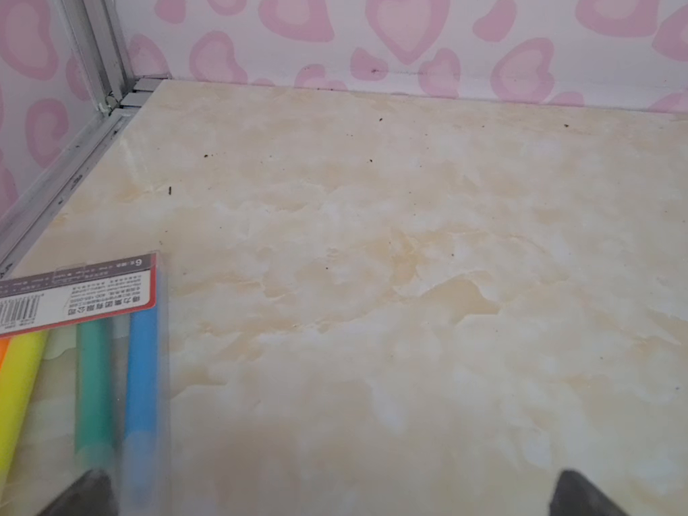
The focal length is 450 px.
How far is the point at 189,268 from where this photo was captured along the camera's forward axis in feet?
0.878

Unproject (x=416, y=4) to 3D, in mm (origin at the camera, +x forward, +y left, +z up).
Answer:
(396, -63, 211)

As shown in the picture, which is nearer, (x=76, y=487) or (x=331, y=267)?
(x=76, y=487)

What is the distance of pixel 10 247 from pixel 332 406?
25.6 centimetres

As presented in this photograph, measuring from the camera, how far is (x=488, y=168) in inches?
13.49

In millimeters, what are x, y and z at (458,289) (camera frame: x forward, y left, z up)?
(264, -65, -17)

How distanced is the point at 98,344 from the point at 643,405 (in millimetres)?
260

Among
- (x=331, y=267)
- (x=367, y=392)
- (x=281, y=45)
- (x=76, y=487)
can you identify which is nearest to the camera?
(x=76, y=487)

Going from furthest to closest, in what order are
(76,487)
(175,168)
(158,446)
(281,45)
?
(281,45) → (175,168) → (158,446) → (76,487)

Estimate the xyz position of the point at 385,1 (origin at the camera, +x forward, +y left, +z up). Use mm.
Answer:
(396, -36, 214)

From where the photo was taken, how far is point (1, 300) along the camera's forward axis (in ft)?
0.741

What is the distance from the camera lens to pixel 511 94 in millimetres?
441

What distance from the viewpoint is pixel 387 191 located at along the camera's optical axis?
1.056 ft

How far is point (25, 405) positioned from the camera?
19.8cm

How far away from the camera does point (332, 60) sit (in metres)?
0.435

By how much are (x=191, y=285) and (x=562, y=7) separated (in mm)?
373

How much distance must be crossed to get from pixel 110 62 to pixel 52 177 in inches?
5.01

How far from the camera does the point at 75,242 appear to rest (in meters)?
0.279

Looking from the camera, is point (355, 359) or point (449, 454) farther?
point (355, 359)

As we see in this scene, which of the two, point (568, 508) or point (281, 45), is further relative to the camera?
point (281, 45)

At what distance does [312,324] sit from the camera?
24.5 centimetres

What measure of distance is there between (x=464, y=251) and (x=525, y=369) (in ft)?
0.258

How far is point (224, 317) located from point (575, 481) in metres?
0.192
